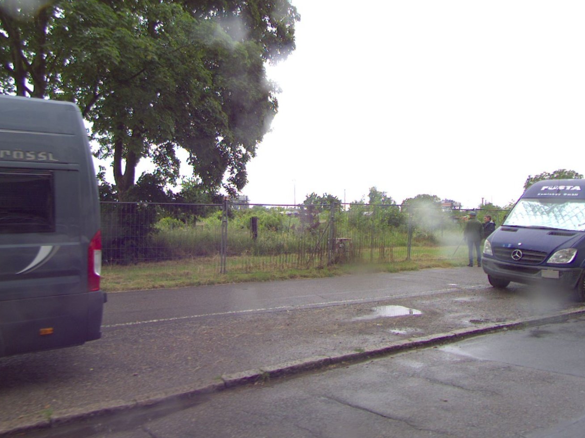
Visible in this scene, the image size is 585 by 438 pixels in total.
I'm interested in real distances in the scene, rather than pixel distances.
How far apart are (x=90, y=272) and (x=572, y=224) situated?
9.61 metres

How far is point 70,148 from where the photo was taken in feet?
13.1

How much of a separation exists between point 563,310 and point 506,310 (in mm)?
1617

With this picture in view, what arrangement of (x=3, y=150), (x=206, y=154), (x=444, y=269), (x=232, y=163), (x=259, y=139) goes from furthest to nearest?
(x=259, y=139) > (x=232, y=163) > (x=206, y=154) > (x=444, y=269) > (x=3, y=150)

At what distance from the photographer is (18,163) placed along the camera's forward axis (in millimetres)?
3720

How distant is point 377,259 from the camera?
14.6 m

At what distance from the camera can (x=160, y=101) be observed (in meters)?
11.1

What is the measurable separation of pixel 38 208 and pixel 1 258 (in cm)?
52

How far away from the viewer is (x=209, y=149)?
16.1m

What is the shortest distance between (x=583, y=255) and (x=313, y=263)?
20.8 feet

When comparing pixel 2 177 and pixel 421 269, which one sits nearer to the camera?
pixel 2 177

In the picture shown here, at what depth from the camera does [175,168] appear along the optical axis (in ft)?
68.6

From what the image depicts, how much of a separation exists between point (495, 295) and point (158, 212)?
561 inches

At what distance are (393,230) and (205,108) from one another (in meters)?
17.6

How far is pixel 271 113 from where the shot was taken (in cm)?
2039

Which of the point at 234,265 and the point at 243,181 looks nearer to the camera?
the point at 234,265

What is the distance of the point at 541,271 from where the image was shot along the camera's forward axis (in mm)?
9536

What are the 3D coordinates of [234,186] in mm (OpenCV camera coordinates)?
(-2377, -1273, 17628)

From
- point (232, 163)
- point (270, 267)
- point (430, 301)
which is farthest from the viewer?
point (232, 163)

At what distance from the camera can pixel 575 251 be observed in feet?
31.3

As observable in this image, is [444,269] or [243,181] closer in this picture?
[444,269]

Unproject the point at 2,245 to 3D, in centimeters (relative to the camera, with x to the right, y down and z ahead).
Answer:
(-256, 23, 363)

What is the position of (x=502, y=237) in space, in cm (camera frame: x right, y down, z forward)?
(457, 39, 1025)
